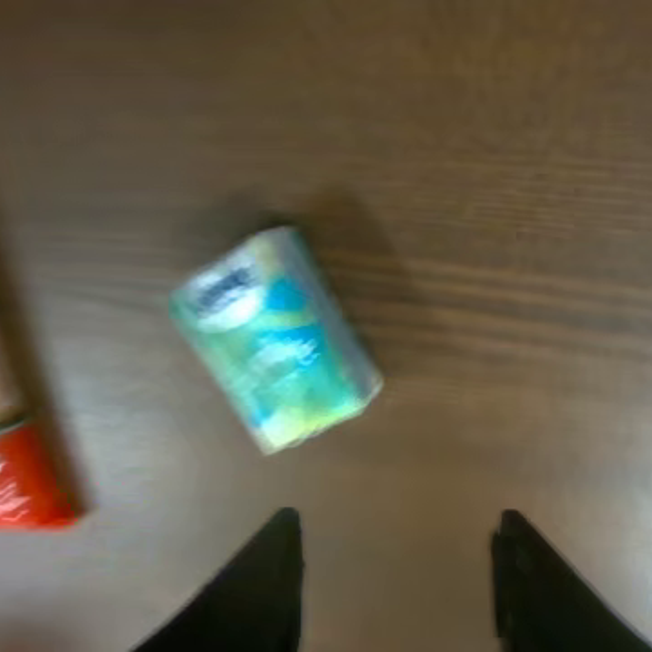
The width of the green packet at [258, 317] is 2.1 inches.
